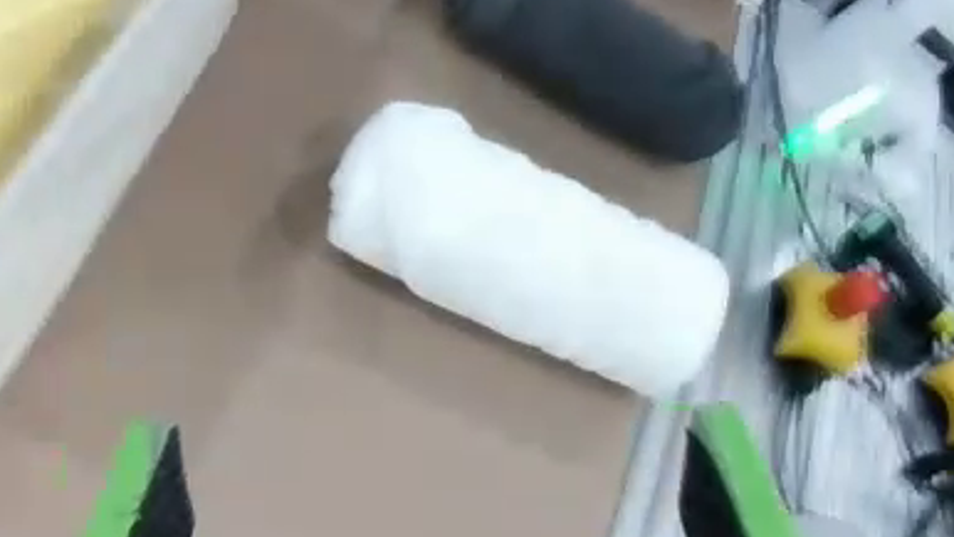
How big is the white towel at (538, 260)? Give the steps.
True span ~ 21.2 cm
Edges: (344, 154), (709, 353)
Apparent span = sqrt((709 - 344)**2 + (353 - 154)**2) = 416 px
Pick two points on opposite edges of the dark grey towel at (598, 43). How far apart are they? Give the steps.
True span ~ 7.6 cm
Edges: (559, 102), (626, 2)
Apparent span = sqrt((626 - 559)**2 + (102 - 2)**2) = 120 px
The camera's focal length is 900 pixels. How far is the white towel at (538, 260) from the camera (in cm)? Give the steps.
Distance = focal length * true span / apparent span = 900 * 21.2 / 416 = 45.9 cm
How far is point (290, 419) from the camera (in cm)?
41.7
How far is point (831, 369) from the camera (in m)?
0.722
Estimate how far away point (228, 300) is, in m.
0.432
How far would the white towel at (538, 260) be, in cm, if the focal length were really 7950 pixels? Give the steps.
Distance = focal length * true span / apparent span = 7950 * 21.2 / 416 = 405.1 cm
